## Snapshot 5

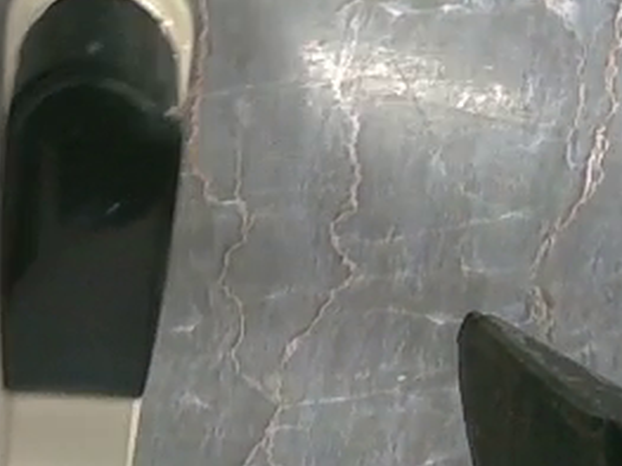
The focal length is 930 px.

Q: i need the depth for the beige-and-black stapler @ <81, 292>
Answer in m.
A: Roughly 0.146 m
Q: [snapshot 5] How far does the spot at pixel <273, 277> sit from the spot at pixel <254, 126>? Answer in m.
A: Roughly 0.037 m
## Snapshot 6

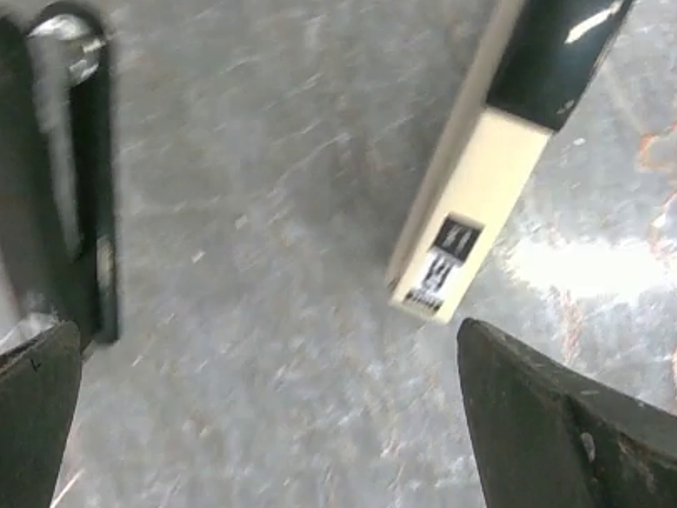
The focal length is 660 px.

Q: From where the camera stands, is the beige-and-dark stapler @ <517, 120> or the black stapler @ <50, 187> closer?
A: The beige-and-dark stapler
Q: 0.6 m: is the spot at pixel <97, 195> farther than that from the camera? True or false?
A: False
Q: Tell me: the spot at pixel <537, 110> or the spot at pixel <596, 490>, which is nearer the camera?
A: The spot at pixel <596, 490>
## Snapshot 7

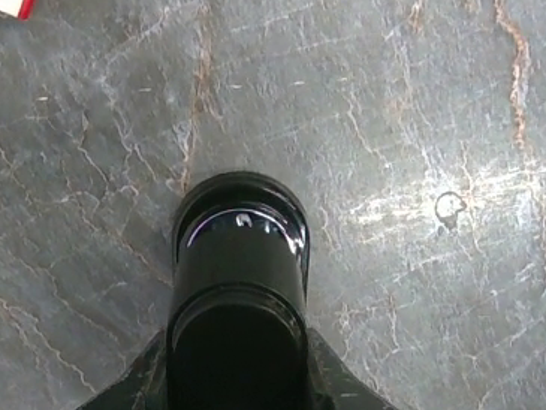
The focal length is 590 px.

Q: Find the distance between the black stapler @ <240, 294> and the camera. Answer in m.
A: Roughly 0.110 m
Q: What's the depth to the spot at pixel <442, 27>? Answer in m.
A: Roughly 0.147 m
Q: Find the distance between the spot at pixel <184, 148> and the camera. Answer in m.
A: Roughly 0.152 m
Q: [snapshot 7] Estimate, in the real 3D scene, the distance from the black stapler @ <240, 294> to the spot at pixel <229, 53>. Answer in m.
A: Roughly 0.065 m
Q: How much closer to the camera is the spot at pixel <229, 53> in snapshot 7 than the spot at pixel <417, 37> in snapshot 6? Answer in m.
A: 0.108 m
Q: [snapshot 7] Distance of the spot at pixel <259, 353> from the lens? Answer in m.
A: Roughly 0.110 m
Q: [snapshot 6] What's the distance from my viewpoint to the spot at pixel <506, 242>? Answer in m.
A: Roughly 0.271 m
